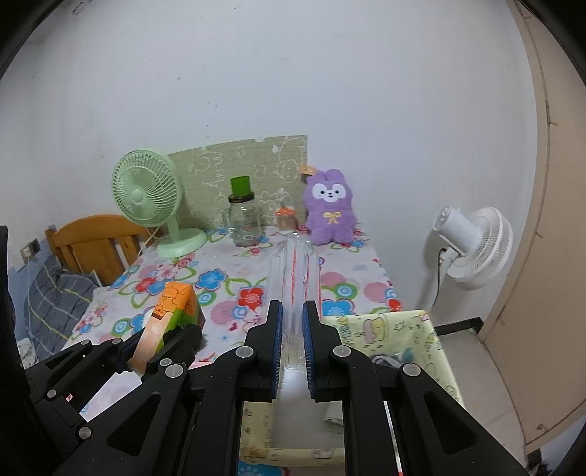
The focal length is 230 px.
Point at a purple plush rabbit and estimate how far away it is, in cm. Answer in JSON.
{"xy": [328, 194], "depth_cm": 59.4}
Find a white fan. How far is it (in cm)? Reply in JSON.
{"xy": [479, 240], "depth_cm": 51.5}
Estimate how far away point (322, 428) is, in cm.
20.2
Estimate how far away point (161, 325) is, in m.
0.118
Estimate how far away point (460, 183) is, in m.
0.630
